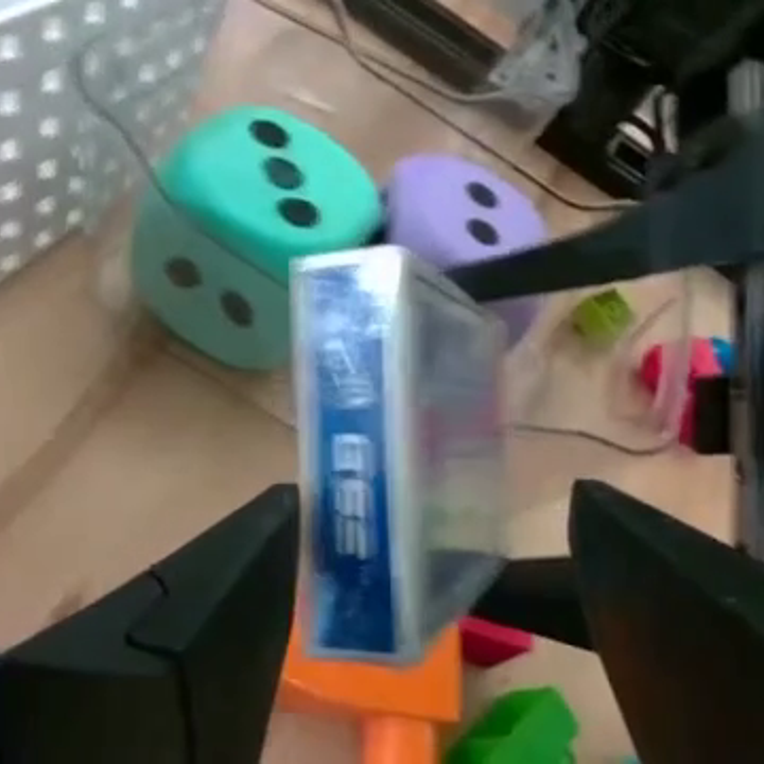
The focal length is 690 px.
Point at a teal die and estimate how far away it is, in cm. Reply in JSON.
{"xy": [262, 200], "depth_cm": 26.1}
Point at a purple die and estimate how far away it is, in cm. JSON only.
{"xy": [465, 219], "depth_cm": 31.0}
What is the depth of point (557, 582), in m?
0.158
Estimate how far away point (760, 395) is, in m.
0.156
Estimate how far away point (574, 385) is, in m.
0.411
